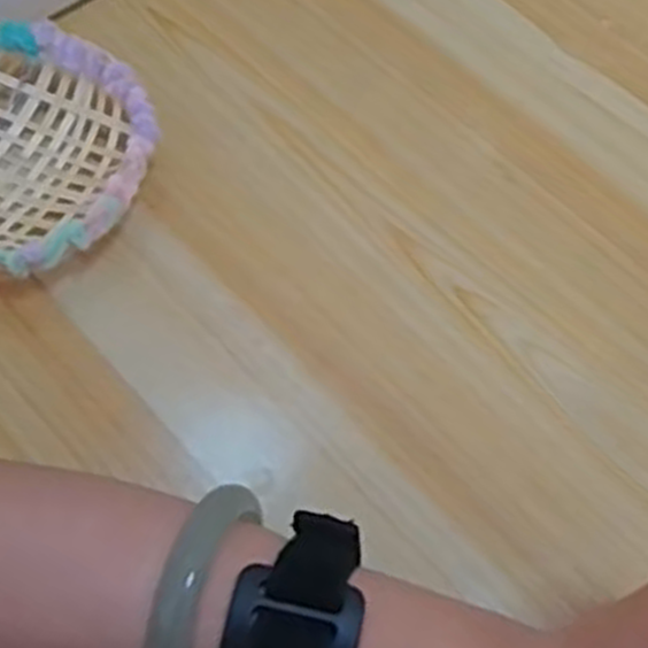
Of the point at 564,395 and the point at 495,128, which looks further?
the point at 495,128

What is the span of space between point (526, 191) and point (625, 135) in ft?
0.194

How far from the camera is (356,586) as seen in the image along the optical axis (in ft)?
0.860

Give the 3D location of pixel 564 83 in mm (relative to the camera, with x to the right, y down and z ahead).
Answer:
(117, -117, 432)

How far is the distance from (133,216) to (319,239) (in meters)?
0.078

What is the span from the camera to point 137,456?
0.345m

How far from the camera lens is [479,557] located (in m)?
0.329

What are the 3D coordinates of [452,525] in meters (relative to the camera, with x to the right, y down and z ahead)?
(0.046, 0.072, 0.334)

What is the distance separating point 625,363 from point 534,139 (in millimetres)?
116

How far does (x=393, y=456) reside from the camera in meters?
0.344

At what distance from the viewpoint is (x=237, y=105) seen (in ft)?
1.388

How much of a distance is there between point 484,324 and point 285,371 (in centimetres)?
8.3

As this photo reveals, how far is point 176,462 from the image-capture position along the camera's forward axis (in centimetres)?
34.0

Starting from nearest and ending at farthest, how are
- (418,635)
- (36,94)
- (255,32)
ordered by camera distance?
(418,635) < (36,94) < (255,32)

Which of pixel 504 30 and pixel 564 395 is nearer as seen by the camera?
pixel 564 395

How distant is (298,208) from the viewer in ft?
1.283

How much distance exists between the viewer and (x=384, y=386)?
1.164ft

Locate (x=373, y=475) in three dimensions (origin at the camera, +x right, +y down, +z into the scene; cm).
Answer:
(1.9, 5.5, 34.0)

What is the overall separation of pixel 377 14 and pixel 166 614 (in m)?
0.312

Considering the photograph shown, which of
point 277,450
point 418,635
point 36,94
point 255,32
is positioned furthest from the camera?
point 255,32

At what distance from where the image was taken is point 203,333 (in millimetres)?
362

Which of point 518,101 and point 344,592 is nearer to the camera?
point 344,592

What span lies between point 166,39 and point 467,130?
0.497ft
